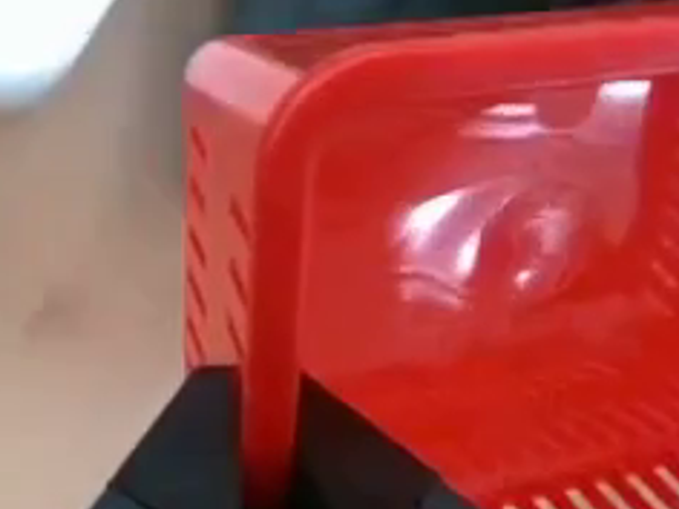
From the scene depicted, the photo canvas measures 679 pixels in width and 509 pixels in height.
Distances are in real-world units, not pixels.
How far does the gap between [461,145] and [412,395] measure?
0.048 meters

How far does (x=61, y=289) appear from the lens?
289 mm

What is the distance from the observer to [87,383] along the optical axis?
0.960 feet

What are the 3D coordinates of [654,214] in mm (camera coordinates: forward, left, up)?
(199, -59, 8)

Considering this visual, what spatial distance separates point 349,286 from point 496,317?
35mm

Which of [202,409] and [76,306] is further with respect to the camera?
[76,306]

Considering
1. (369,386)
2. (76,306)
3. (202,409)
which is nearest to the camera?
(202,409)

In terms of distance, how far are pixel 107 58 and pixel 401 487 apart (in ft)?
0.807

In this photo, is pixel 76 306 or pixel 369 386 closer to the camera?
pixel 369 386

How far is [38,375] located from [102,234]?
0.050 metres

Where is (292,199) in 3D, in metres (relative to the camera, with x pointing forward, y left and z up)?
(0.081, 0.004, 0.005)

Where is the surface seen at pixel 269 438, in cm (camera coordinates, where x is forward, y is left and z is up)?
(8.5, 0.7, -1.7)

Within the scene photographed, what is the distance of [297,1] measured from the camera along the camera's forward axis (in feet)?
1.064

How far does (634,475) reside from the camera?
0.672 feet

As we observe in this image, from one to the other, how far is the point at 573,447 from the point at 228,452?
5.30 inches

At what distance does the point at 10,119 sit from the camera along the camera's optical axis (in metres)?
0.282

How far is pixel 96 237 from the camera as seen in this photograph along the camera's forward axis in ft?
0.965

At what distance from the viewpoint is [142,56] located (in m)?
0.301

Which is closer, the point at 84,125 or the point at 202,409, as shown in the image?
the point at 202,409

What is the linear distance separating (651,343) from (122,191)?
164 millimetres

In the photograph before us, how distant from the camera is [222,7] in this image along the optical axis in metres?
0.313

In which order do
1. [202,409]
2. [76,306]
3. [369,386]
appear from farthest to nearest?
[76,306] → [369,386] → [202,409]

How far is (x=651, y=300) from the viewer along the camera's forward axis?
0.205m
